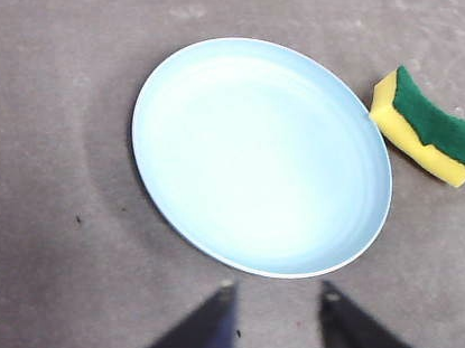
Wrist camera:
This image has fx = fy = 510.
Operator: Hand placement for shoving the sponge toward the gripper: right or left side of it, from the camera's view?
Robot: right
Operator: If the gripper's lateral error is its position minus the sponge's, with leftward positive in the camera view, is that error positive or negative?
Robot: positive
